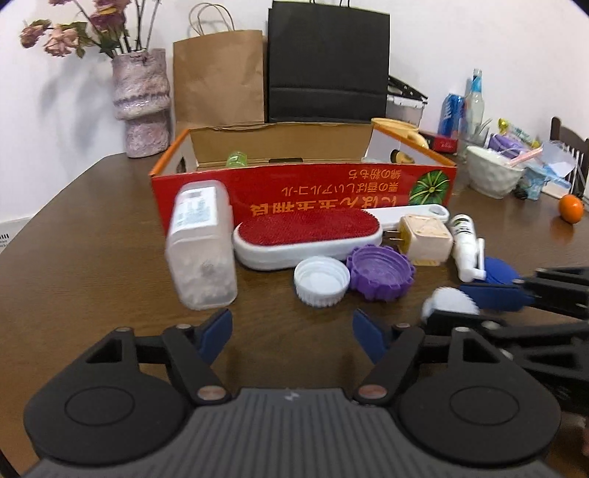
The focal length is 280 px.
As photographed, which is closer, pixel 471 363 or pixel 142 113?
pixel 471 363

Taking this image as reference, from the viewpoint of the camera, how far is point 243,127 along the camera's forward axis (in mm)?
413

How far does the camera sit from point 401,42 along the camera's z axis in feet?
1.75

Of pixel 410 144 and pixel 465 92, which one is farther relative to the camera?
pixel 465 92

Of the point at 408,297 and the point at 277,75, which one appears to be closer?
the point at 408,297

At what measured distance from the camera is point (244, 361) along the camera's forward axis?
0.16m

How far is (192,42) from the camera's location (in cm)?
45.3

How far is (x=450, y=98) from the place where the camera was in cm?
59.7

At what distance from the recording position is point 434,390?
0.182ft

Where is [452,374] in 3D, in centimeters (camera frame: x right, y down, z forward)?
(4.4, 3.6, 6.1)

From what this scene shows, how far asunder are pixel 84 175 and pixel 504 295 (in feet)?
2.29

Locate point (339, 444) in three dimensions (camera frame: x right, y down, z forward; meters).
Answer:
(0.009, 0.039, 0.043)

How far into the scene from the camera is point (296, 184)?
0.806 ft

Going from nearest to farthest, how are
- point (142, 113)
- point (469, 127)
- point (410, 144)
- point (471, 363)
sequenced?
1. point (471, 363)
2. point (410, 144)
3. point (142, 113)
4. point (469, 127)

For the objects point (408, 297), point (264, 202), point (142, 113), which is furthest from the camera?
point (142, 113)

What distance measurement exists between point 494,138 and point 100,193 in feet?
2.76

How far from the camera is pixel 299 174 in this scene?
0.24 m

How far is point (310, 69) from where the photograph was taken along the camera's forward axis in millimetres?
472

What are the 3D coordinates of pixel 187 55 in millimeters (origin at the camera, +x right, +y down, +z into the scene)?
(-234, -419, 468)

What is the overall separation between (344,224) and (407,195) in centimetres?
9.7

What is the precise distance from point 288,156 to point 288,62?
8.30 inches

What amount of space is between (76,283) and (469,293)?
332 millimetres

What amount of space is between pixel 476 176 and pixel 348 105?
0.30 metres
